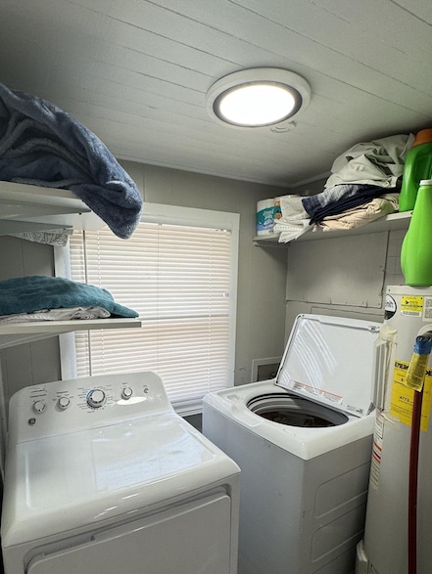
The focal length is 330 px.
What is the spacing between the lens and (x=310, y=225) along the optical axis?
200 cm

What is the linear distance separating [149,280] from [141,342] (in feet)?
1.39

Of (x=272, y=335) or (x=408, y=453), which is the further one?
(x=272, y=335)

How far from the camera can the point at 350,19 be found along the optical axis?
42.0 inches

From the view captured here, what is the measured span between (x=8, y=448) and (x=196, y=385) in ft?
4.54

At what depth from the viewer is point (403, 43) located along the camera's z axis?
45.9 inches

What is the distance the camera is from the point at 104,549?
84 centimetres

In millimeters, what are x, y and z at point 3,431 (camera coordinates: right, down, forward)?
(-1149, 785, 1607)

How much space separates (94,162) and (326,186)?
4.51 ft

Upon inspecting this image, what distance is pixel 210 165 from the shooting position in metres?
2.19

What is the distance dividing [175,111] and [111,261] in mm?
912

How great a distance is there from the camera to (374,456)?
139cm

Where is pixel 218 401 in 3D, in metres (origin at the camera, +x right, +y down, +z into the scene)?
(0.01, 0.66, 1.80)

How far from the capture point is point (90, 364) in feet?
6.48

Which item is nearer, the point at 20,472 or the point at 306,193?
the point at 20,472

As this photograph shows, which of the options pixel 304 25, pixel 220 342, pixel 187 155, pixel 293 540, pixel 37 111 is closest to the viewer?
pixel 37 111

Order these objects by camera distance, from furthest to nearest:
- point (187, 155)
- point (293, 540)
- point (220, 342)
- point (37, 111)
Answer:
point (220, 342) > point (187, 155) > point (293, 540) > point (37, 111)

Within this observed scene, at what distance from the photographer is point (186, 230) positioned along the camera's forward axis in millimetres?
2312

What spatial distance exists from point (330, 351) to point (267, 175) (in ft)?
4.14

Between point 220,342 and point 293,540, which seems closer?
point 293,540

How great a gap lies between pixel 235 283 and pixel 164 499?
1686 millimetres

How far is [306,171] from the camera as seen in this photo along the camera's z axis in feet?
7.73

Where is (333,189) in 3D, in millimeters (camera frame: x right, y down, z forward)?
(597, -480, 1841)
